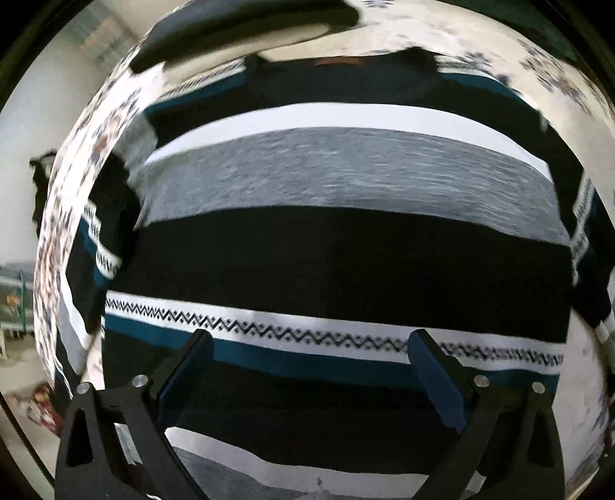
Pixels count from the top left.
The distance from the camera to the spot at pixel [429, 250] is 14 cm.
From the viewpoint of this photo, the spot at pixel [269, 370] is 15 cm away.
Looking through the camera, the spot at pixel [380, 177] is about 16 cm away.
The nearer to the camera, of the spot at pixel [238, 405] and the spot at pixel [180, 312], is the spot at pixel [238, 405].
Looking through the camera, the spot at pixel [412, 253] is about 15 cm away.
In this image, the depth of the spot at pixel [233, 348] is roughly 15 cm.
